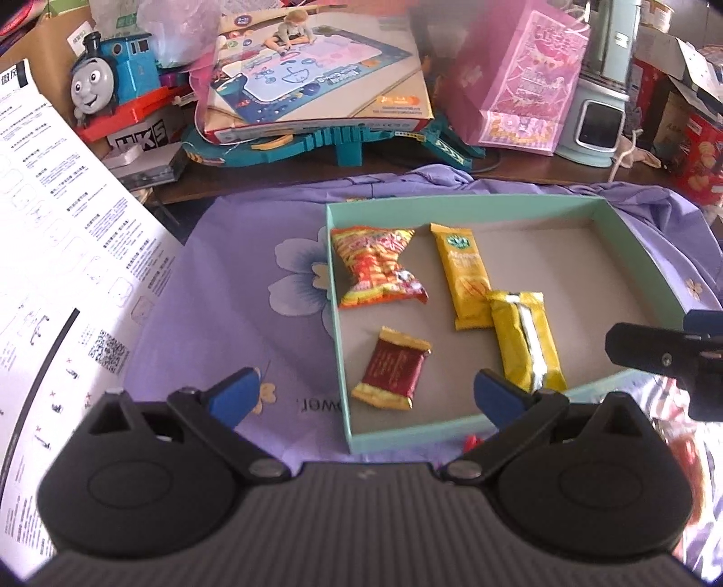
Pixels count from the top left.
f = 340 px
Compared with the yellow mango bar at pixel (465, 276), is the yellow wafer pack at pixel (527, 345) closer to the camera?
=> yes
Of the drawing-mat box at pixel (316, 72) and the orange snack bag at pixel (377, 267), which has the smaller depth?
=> I'd say the orange snack bag.
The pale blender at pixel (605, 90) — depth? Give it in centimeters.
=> The depth is 40.8cm.
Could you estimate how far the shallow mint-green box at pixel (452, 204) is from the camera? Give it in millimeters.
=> Looks like 360mm.
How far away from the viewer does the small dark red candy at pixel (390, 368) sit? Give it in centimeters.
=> Depth: 27.6cm.
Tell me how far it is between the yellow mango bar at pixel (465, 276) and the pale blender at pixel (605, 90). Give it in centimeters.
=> Close to 48.9cm.
